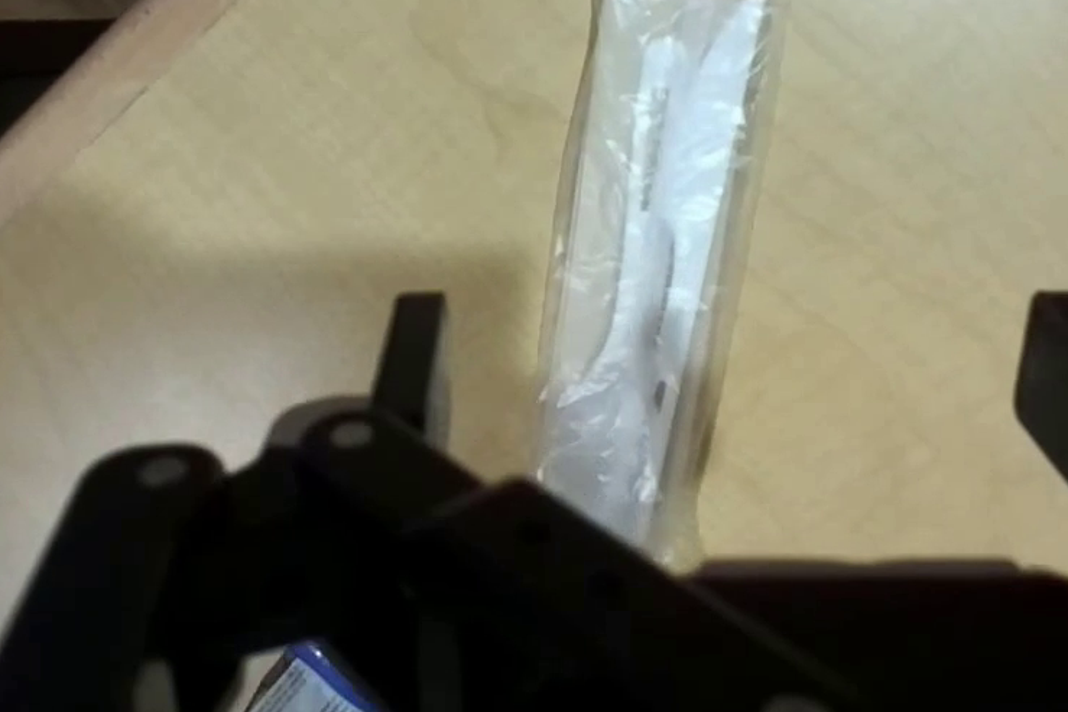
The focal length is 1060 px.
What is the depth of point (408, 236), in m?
0.33
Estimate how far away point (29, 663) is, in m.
0.08
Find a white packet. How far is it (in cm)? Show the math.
Location: (655, 260)
Edge pixels: (553, 232), (741, 264)
Apparent span = sqrt((741 - 553)^2 + (264 - 232)^2) = 191 px
Actual span: about 5.7 cm
Distance = focal length * actual span / apparent span = 1060 * 5.7 / 191 = 31.6 cm
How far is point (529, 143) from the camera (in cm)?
31.6
